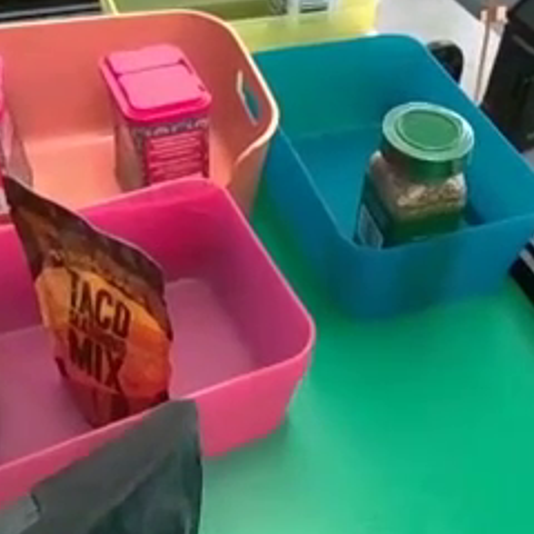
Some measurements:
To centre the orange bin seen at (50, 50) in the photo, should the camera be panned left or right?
Left
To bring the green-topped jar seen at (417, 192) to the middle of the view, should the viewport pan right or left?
Right
